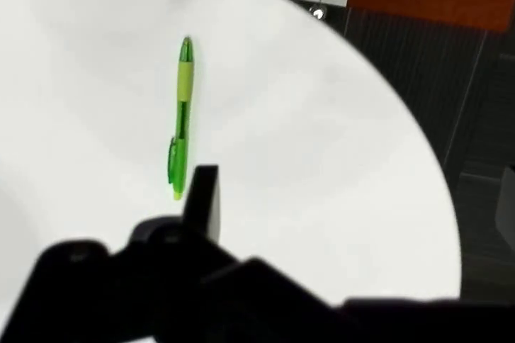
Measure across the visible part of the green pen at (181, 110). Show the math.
Physical size ≈ 13.7 cm
Edge pixels: (174, 197), (188, 36)
Size in the image = sqrt((188 - 174)^2 + (197 - 36)^2) = 162 px
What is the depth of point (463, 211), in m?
1.370
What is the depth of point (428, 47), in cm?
121.2
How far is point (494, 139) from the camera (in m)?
1.290
